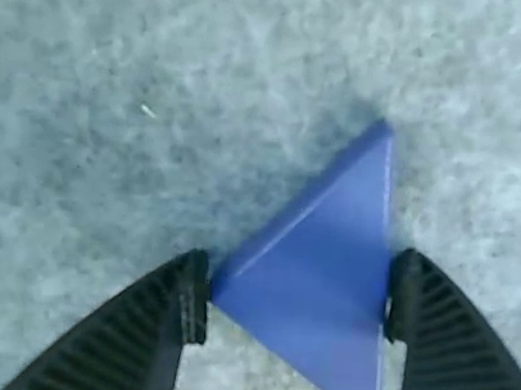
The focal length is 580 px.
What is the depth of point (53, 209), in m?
0.118
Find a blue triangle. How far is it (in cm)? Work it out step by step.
Position in the image: (304, 285)
Endpoints: (222, 264), (386, 276)
Size in the image = sqrt((386 - 222)**2 + (276 - 264)**2) = 164 px
True size ~ 3.1 cm
Depth = focal length * true size / size in the image = 580 * 3.1 / 164 = 11.0 cm
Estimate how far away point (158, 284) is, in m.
0.107
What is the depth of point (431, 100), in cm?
10.5
